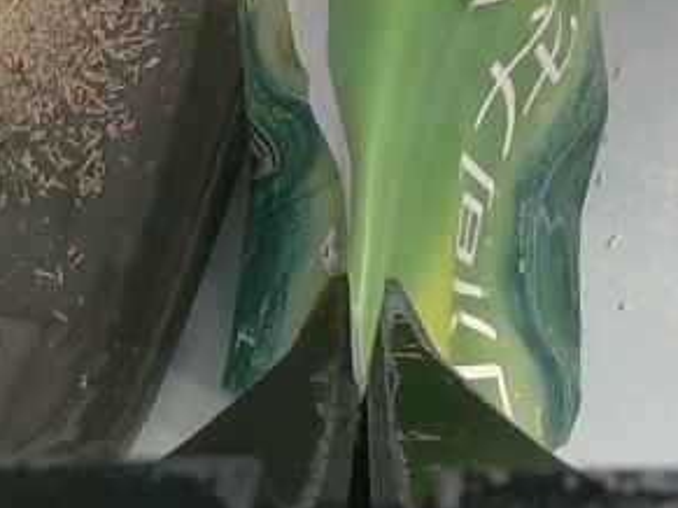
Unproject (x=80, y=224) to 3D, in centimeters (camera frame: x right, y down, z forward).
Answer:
(-11.9, -1.4, 42.4)

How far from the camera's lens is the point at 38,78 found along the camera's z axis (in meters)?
0.430

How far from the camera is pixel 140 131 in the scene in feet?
1.098

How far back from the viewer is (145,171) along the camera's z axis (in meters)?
0.332

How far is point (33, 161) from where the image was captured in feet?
1.404

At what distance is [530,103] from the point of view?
0.803ft

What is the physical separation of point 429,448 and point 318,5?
8.3cm

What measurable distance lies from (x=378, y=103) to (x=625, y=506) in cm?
10.3

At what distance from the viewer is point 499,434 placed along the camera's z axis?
8.6 centimetres

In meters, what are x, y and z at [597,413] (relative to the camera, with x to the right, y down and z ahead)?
(0.112, 0.068, 0.396)

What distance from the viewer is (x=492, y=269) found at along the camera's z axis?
9.88 inches

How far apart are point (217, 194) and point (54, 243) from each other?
11.1 centimetres

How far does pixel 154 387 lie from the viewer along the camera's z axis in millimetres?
356

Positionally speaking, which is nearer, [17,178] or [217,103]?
[217,103]

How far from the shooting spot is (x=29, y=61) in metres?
0.431

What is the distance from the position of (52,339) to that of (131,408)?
0.129 feet

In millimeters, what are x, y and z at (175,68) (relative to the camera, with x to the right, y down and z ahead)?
(-60, -68, 332)

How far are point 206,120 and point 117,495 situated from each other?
1.023 ft

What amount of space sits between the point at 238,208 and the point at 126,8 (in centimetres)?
11.1
